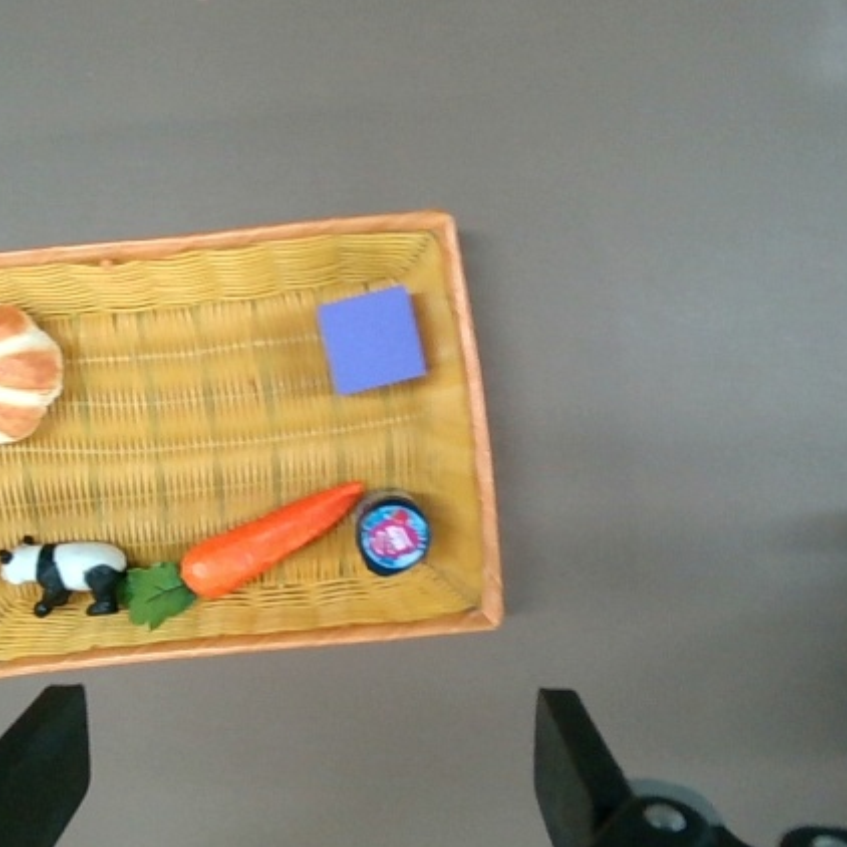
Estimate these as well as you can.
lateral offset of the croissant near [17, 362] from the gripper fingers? 22.1 cm to the left
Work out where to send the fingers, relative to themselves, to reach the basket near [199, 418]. 10.8 cm to the left; 4.3 cm up; 41.5 cm forward
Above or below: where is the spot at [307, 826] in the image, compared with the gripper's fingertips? Below
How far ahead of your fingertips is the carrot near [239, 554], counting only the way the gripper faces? 38.1 cm
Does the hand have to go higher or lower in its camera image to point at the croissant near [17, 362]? Up
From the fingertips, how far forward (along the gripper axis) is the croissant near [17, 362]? 36.5 cm
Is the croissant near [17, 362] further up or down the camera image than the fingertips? Up
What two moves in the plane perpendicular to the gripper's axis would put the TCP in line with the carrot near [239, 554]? 7.5 cm to the left; 5.1 cm down
